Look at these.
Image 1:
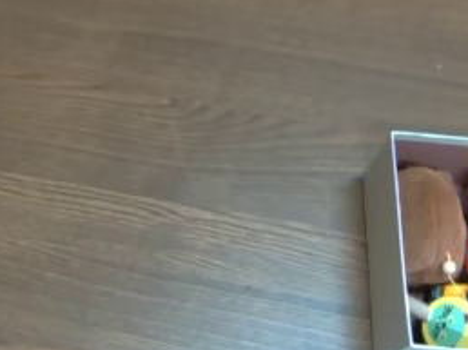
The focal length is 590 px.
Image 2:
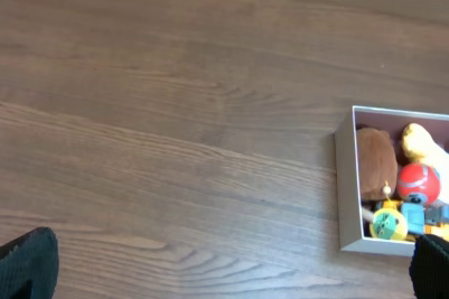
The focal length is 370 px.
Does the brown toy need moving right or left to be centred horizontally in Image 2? left
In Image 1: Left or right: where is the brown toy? right
